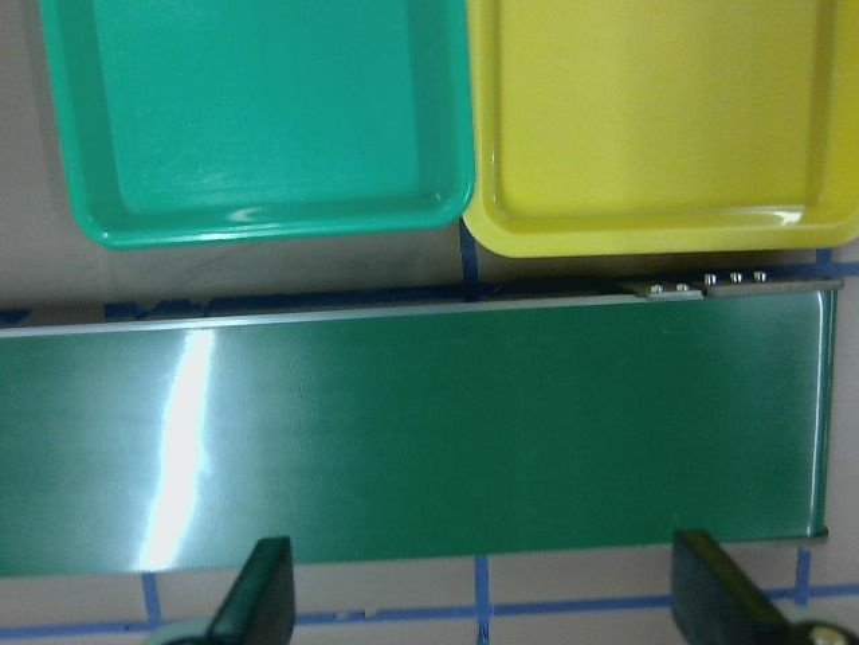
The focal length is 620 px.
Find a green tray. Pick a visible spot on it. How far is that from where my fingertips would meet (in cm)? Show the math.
Where the fingertips would meet: at (478, 547), depth ≈ 16.0 cm
Green tray: at (222, 120), depth ≈ 39.1 cm
Forward = object depth - fingertip depth = 39.1 - 16.0 = 23.1 cm
Right of the fingertips ≈ -14.3 cm
Down from the fingertips ≈ -18.5 cm
Straight-line distance = √(forward² + right² + down²) = √(23.1² + (-14.3)² + (-18.5)²) = 32.9 cm
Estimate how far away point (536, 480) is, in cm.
36.8
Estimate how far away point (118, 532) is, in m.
0.374
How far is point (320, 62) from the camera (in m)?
0.384
